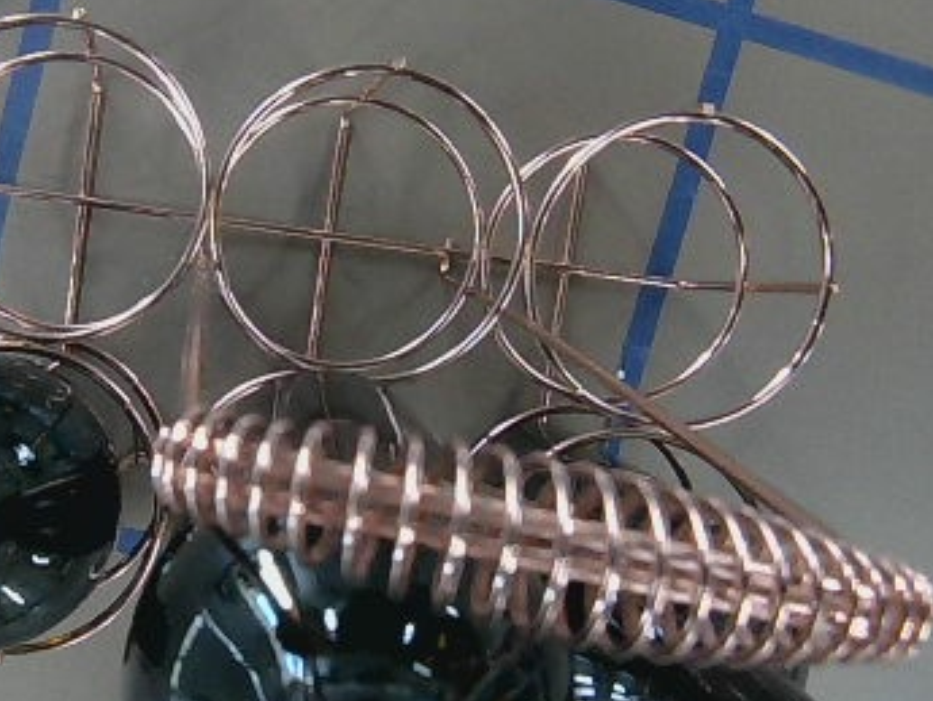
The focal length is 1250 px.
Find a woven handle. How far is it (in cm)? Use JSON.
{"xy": [561, 526], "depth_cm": 13.7}
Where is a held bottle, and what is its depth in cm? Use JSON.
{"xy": [317, 680], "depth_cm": 16.5}
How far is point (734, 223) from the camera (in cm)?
41.6
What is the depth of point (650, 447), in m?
0.44
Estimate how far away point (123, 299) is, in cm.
44.5
